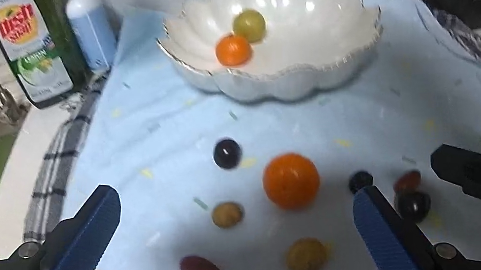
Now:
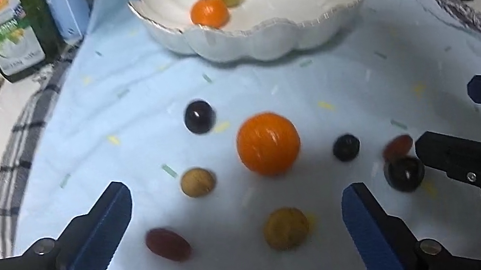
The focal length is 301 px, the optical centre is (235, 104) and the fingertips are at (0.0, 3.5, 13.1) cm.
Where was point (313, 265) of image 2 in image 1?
out of view
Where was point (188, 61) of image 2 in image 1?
[215, 98]
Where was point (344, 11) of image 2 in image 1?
[361, 53]
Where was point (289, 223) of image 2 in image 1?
[309, 251]
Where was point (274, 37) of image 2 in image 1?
[297, 81]
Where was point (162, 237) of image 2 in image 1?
[195, 263]
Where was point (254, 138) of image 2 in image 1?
[278, 176]
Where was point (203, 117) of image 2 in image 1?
[231, 154]
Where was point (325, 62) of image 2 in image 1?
[343, 101]
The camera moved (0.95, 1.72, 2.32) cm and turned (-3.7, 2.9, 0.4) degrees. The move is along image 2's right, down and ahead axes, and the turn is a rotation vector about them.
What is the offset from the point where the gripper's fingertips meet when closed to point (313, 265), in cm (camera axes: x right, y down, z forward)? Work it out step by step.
In image 1: out of view, so can't triangulate
Estimated depth ~ 16.1 cm
Right of the camera ~ 4.8 cm
Down from the camera ~ 9.9 cm
From the fingertips = (right, down, depth) - fingertips = (4.8, 9.9, 16.1) - (0.0, 3.5, 13.1) = (4.8, 6.4, 3.0) cm
Between the fingers? no
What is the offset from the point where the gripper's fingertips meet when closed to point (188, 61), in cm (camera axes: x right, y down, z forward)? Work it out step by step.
In image 1: (215, 98)
Lens distortion: small
Without the rotation = (215, 98) rotated by (3.7, -2.9, -0.4) degrees = (199, 79)
Disparity in y = 79 - 61 = 18 px
Pixels from centre = 79 - 104 = -25 px
Depth = (focal length * move down - pixels from centre * move ahead) / disparity = (301 * 1.72 - (-25) * 2.32) / 18 = (517.72 - (-58)) / 18 = 575.72 / 18 = 32.0 cm
Right of the camera = (x - centre x) * depth / focal length = (188 - 235) * 32.0 / 301 = -5.0 cm
Down from the camera = (y - centre y) * depth / focal length = (61 - 104) * 32.0 / 301 = -4.6 cm
From the fingertips = (right, down, depth) - fingertips = (-5.0, -4.6, 32.0) - (0.0, 3.5, 13.1) = (-5.0, -8.1, 18.9) cm
Between the fingers? no
